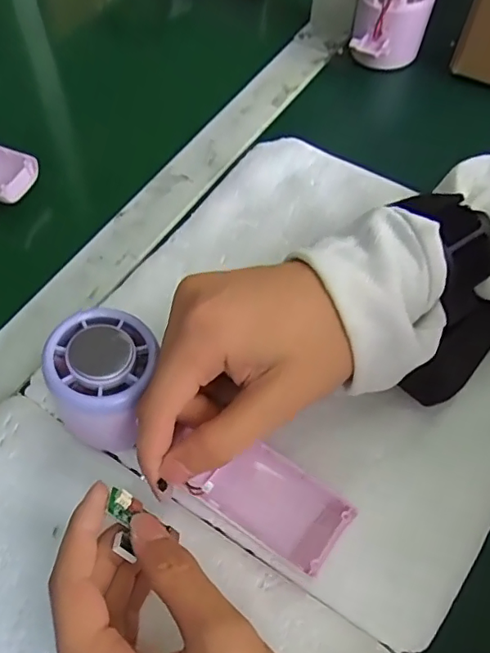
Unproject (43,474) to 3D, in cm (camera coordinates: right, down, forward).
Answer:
(-10.7, 7.8, 26.6)

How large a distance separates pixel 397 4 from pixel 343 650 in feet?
1.478

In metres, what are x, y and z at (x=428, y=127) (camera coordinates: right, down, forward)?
(0.146, -0.156, 0.502)

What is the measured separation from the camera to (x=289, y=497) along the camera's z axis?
0.844 feet

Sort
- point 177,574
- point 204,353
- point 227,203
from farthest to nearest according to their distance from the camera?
point 227,203 → point 204,353 → point 177,574

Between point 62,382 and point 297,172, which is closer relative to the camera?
point 62,382

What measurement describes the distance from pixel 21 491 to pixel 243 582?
12.3 centimetres

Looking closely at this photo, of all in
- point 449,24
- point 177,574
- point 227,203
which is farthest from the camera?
point 449,24

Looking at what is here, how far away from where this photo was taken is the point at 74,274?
0.364 metres

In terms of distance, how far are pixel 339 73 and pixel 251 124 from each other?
0.329 feet

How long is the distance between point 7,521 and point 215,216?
243 millimetres

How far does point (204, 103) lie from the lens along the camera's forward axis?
28.37 inches

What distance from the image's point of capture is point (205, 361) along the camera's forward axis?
0.733 ft

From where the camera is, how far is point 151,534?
0.207 meters

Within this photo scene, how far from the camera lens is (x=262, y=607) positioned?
0.232m

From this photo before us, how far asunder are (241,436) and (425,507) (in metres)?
0.114

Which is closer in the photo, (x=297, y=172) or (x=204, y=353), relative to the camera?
(x=204, y=353)

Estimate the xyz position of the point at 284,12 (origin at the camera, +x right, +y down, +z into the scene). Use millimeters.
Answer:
(32, -291, 588)

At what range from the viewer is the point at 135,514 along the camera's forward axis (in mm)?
216

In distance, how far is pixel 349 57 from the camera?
20.21 inches

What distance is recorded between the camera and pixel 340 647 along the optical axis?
8.89 inches

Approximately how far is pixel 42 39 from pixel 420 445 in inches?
28.44
